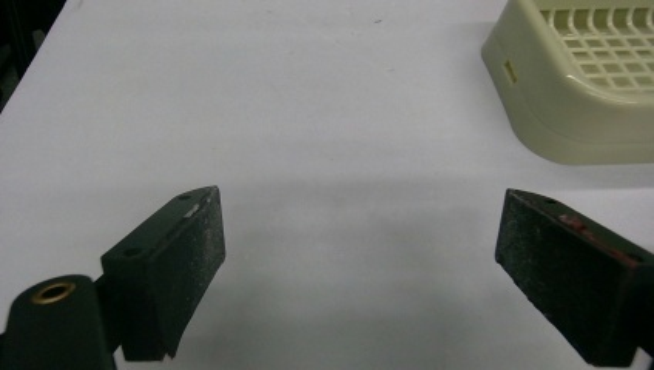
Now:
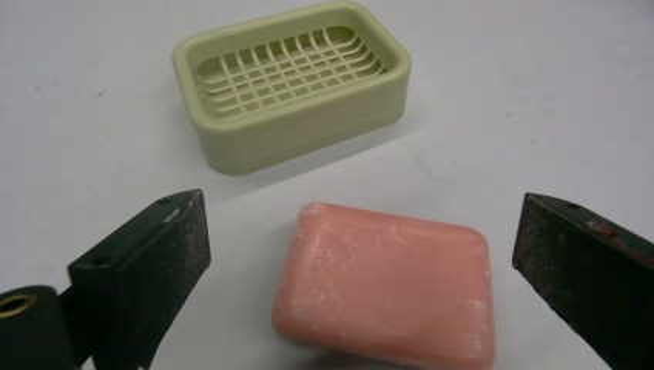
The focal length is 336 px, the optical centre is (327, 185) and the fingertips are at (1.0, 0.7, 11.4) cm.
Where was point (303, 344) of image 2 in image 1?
out of view
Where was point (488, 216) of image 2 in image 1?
out of view
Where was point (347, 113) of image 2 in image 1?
out of view
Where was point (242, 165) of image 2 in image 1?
[579, 153]
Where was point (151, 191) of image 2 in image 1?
[450, 149]
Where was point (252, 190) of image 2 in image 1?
[581, 187]
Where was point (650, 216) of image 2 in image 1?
out of view
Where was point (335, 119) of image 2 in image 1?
out of view
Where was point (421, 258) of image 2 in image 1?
out of view
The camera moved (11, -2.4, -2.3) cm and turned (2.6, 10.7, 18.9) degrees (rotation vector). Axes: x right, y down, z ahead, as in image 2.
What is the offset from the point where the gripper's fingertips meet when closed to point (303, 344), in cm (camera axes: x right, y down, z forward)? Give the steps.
Same point in image 1: out of view, so can't triangulate
Depth ≈ 13.4 cm
Right of the camera = (x - centre x) × depth / focal length = (303 - 327) × 13.4 / 336 = -1.0 cm
Down from the camera = (y - centre y) × depth / focal length = (344 - 185) × 13.4 / 336 = 6.3 cm
From the fingertips = (right, down, depth) - fingertips = (-1.0, 6.3, 13.4) - (1.0, 0.7, 11.4) = (-2.0, 5.6, 2.0) cm
Between the fingers? no
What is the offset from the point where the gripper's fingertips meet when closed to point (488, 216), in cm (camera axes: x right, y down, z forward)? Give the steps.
Same point in image 1: out of view, so can't triangulate
Depth ≈ 16.5 cm
Right of the camera = (x - centre x) × depth / focal length = (488 - 327) × 16.5 / 336 = 7.9 cm
Down from the camera = (y - centre y) × depth / focal length = (216 - 185) × 16.5 / 336 = 1.5 cm
From the fingertips = (right, down, depth) - fingertips = (7.9, 1.5, 16.5) - (1.0, 0.7, 11.4) = (6.9, 0.8, 5.1) cm
Between the fingers? no
